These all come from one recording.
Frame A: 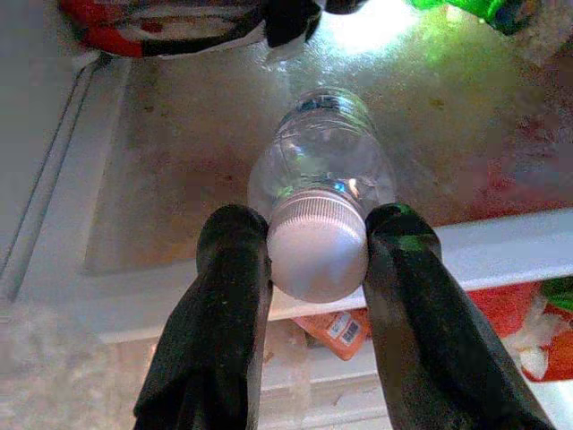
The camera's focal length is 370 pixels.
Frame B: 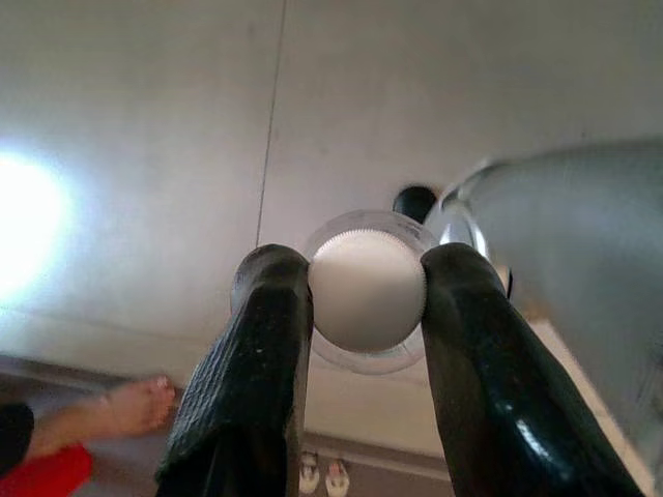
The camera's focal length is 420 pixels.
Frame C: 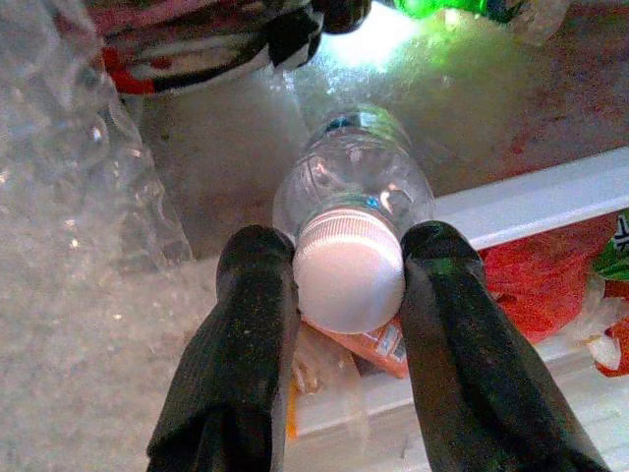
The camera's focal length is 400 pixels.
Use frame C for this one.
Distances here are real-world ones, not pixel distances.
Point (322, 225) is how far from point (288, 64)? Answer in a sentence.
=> From point (288, 64) to point (322, 225) it is 29.4 centimeters.
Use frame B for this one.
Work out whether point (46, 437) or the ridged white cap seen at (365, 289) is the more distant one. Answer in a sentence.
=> Measured from the camera, the farther of point (46, 437) and the ridged white cap seen at (365, 289) is point (46, 437).
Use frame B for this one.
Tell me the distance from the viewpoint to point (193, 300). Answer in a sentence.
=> Point (193, 300) lies at roughly 69.5 centimeters from the camera.
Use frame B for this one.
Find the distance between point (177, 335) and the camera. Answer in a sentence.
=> The range from the camera to point (177, 335) is 70.4 centimeters.
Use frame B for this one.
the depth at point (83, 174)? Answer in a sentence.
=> Relative to the camera, point (83, 174) sits at a depth of 70.1 centimeters.
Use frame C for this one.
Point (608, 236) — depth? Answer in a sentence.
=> The distance between the lens and point (608, 236) is 31.8 centimeters.
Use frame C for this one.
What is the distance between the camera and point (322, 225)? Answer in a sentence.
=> Point (322, 225) sits 9.0 centimeters from the camera.
